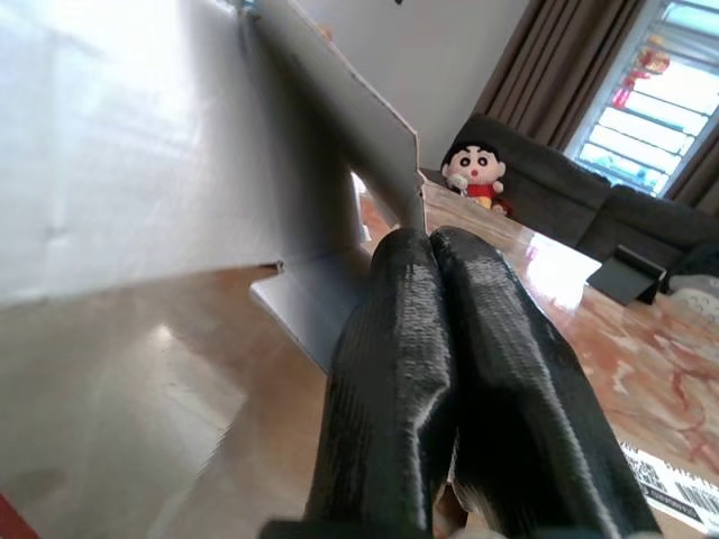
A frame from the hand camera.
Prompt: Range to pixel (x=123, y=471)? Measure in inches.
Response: 5.5

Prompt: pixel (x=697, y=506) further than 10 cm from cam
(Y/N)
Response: Y

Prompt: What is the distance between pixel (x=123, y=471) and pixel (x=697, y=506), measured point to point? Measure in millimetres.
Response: 264

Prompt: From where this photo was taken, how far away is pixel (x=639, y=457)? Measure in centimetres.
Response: 25.6

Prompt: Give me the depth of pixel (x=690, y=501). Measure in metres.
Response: 0.230

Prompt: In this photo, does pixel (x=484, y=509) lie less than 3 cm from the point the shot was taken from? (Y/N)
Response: N

